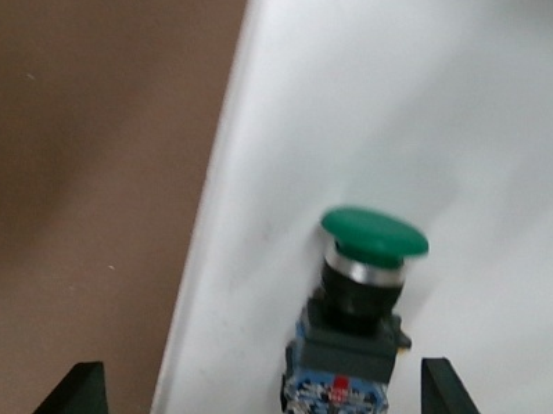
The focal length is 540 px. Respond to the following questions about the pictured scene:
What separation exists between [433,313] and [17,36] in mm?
257

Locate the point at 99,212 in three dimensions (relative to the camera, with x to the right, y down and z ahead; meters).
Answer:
(-0.096, 0.003, 0.295)

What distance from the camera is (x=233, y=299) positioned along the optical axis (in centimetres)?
27.9

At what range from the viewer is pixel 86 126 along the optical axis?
28.5cm

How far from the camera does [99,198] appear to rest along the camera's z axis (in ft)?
0.961

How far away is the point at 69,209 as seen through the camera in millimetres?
295

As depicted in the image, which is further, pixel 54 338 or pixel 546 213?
pixel 54 338

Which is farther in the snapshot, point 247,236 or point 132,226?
point 132,226

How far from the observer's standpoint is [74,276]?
0.993 ft

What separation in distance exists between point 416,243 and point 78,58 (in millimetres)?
193

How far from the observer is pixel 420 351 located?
0.914 feet

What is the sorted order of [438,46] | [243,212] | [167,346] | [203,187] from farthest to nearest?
[167,346]
[203,187]
[243,212]
[438,46]

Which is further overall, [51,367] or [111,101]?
[51,367]

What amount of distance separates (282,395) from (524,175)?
0.526ft

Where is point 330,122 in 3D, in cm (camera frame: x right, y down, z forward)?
(2.6, -4.1, 25.7)

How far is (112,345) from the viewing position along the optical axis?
0.311m

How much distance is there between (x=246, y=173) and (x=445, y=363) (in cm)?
14.8

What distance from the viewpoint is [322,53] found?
250mm

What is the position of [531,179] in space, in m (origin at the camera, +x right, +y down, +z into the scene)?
(0.124, -0.014, 0.256)

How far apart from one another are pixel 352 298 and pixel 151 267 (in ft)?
0.386

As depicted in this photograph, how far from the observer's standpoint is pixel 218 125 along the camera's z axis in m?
0.283

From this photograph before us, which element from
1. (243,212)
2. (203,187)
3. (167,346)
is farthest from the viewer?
(167,346)

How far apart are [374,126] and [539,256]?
0.106 metres
